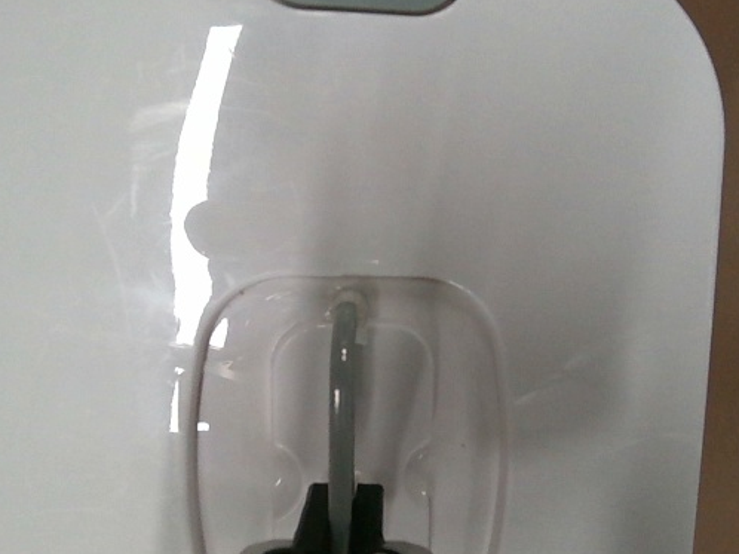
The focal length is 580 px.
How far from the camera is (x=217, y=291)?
193 millimetres

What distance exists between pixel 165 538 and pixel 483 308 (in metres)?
0.135

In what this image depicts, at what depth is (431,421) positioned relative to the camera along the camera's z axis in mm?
201

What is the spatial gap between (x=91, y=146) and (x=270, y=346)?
3.36 inches

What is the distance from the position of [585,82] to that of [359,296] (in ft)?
0.339

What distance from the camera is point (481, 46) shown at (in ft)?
0.620

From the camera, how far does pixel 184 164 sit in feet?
0.614

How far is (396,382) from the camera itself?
0.199 m

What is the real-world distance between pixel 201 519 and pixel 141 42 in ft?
0.518

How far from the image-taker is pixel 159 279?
191 mm

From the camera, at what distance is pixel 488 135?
193 mm

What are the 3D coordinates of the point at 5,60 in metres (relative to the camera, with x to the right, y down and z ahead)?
(-0.108, -0.064, 0.174)

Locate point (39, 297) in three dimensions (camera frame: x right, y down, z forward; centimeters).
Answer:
(-10.6, 0.7, 18.5)

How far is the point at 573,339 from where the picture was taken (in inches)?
7.93

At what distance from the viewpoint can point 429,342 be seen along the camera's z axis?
0.199 meters

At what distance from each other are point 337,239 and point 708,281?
13.3cm

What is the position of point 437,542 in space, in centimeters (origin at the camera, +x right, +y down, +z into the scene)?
(2.4, 9.6, 20.3)

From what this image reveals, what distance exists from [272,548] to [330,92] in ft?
0.441
